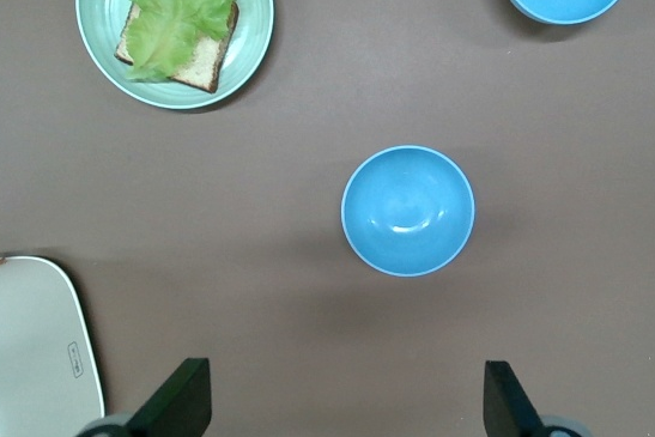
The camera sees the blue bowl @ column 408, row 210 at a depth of 51.1cm.
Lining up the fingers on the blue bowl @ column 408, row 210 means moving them 4.3cm right and 1.6cm up.
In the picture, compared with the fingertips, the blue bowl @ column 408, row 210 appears higher.
